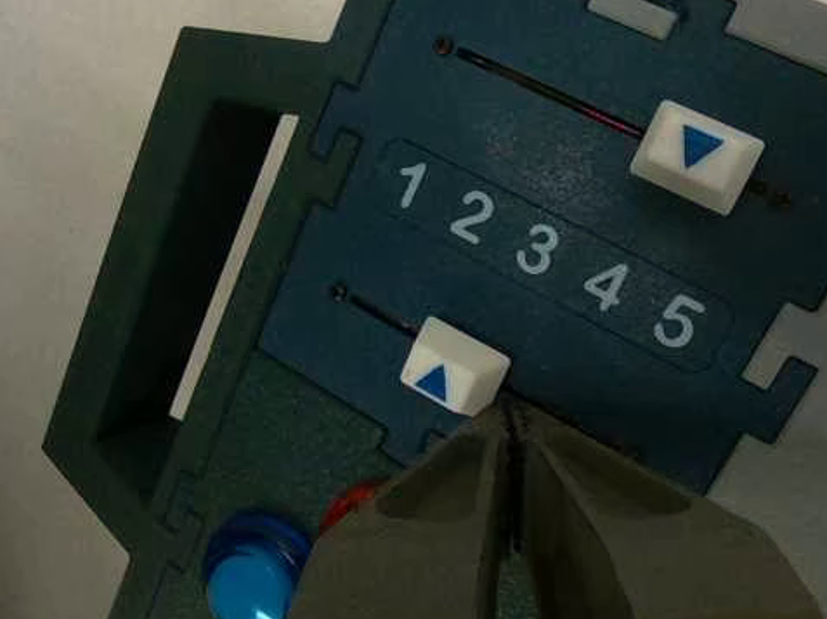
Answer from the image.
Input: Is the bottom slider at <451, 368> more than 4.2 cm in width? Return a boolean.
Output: False
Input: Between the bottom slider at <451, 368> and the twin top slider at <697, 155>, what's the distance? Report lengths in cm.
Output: ~5.8 cm.
